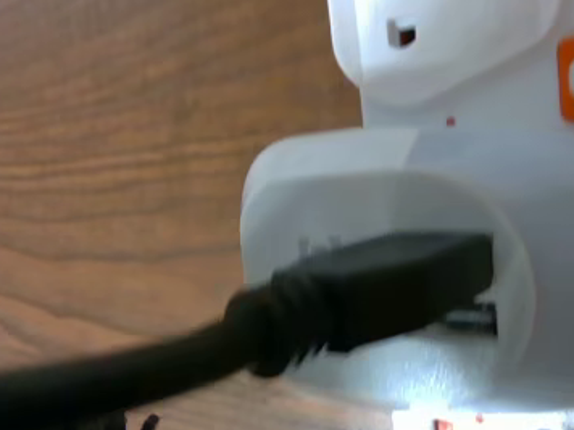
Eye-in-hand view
The distance from the fingertips to the white adapter near column 349, row 186 is 40 mm.
